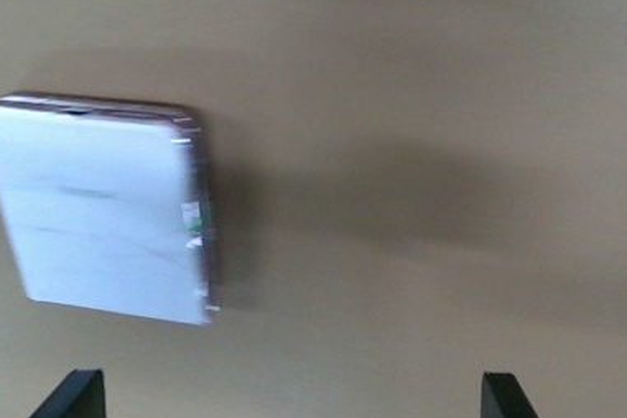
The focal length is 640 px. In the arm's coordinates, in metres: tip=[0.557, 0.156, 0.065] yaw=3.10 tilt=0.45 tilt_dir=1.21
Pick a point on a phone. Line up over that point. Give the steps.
Phone: at (101, 180)
Going straight down, the gripper lands at: (333, 224)
Offset right in the picture ~ -0.075 m
Offset up in the picture ~ 0.022 m
Picture right, in the arm's axes = (cos(yaw), sin(yaw)) = (cos(3.10), sin(3.10)) = (-0.999, 0.042)
Picture up, in the arm's axes = (-sin(yaw), cos(yaw)) = (-0.042, -0.999)
Move = offset right * picture right + offset up * picture up = -0.075 * (-0.999, 0.042) + 0.022 * (-0.042, -0.999) = (0.074, -0.025) m
Target = tip + move = (0.557, 0.156) + (0.074, -0.025) = (0.631, 0.131) m
Distance to move = sqrt(0.074**2 + (-0.025)**2) = 0.078 m
Already lined up (within 0.02 m)? 0.078 >= 0.02, so no
